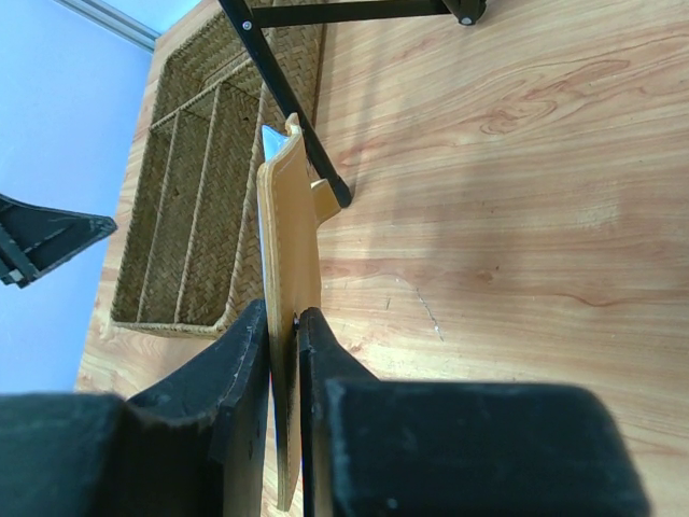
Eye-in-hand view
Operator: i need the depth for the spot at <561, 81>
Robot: 275 mm
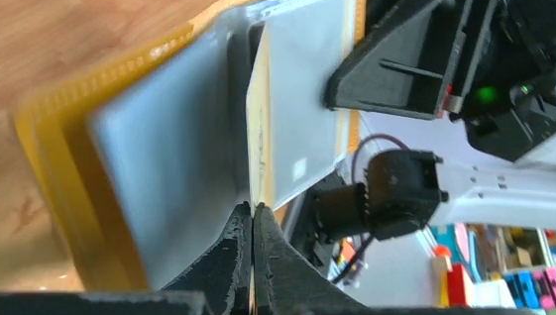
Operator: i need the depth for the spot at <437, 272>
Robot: 875 mm
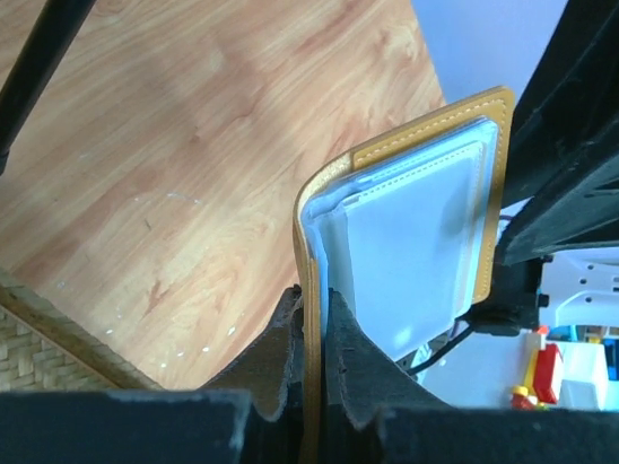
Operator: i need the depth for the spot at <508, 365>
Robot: 841 mm
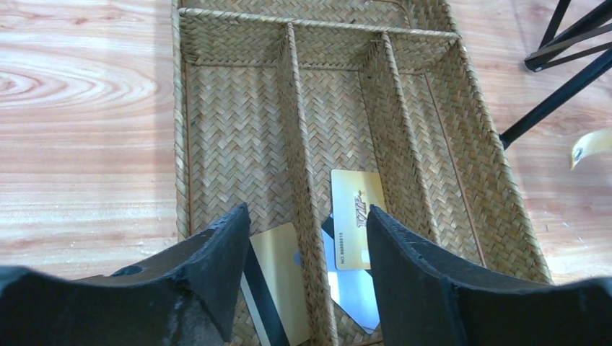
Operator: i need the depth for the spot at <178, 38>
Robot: 214 mm
